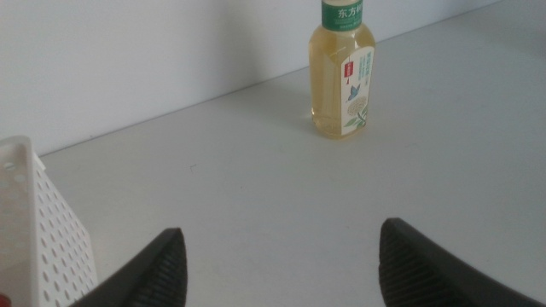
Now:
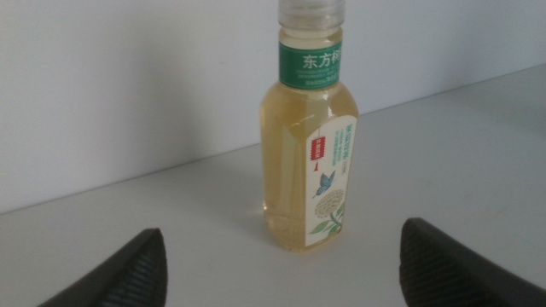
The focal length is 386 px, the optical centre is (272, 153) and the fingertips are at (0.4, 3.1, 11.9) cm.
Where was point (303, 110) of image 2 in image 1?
[338, 44]
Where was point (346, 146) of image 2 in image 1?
[367, 66]
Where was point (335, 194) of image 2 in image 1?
[361, 100]
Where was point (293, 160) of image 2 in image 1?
[332, 78]
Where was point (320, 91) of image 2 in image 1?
[349, 32]
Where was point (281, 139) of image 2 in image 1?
[323, 64]
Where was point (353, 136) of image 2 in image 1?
[372, 59]
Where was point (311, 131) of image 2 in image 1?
[344, 58]
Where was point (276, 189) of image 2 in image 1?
[320, 99]
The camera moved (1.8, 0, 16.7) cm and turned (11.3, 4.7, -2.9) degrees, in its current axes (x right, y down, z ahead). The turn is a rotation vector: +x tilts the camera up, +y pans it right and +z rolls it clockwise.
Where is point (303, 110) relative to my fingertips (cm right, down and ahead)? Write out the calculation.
In image 1: (338, 44)
Lens distortion: small, but the parallax is too slight for a reliable depth
Estimated depth ≈ 25.6 cm
Right of the camera = (x - centre x) * depth / focal length = (303 - 272) * 25.6 / 386 = 2.1 cm
Down from the camera = (y - centre y) * depth / focal length = (110 - 153) * 25.6 / 386 = -2.9 cm
From the fingertips = (right, down, depth) - fingertips = (2.1, -2.9, 25.6) - (0.4, 3.1, 11.9) = (1.7, -6.0, 13.7) cm
Between the fingers? no
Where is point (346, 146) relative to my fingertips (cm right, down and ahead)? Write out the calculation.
In image 1: (367, 66)
Lens distortion: small
With the camera's turn undone = (367, 66) rotated by (-11.3, -4.7, 2.9) degrees = (334, 148)
Parallax in x = 334 - 346 = -12 px
Pixels from centre = 334 - 272 = 62 px
Depth = (focal length * move right - pixels from centre * move ahead) / parallax = (386 * 1.8 - 62 * 16.7) / (-12) = (694.8 - 1035.4) / (-12) = -340.6 / (-12) = 28.4 cm
Right of the camera = (x - centre x) * depth / focal length = (346 - 272) * 28.4 / 386 = 5.4 cm
Down from the camera = (y - centre y) * depth / focal length = (146 - 153) * 28.4 / 386 = -0.5 cm
From the fingertips = (right, down, depth) - fingertips = (5.4, -0.5, 28.4) - (0.4, 3.1, 11.9) = (5.0, -3.6, 16.5) cm
Between the fingers? no
